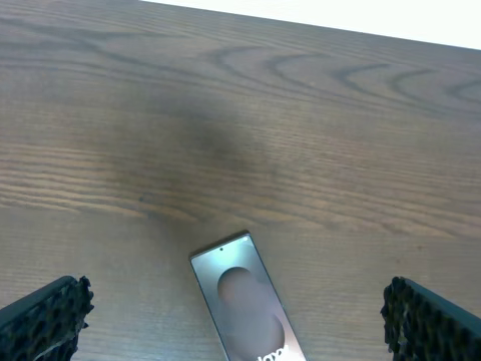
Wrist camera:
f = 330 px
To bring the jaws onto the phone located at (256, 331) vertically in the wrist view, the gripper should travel 0.227 m down.
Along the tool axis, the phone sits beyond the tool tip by 0.172 m.
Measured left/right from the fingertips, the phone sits 0.021 m right.
